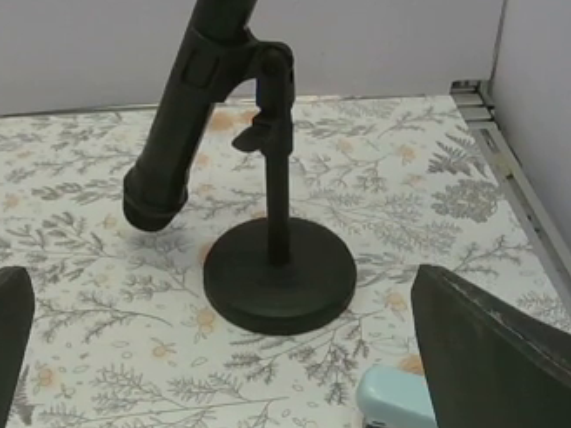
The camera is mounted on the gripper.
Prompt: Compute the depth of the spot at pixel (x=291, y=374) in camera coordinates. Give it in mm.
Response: roughly 455mm

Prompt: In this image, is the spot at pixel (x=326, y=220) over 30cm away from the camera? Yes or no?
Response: yes

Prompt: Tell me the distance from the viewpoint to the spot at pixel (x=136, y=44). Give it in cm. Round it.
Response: roughly 71cm

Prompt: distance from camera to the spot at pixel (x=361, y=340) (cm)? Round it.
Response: roughly 48cm

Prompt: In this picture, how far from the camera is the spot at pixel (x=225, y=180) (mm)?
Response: roughly 621mm

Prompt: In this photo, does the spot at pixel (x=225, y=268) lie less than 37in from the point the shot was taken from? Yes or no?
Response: yes

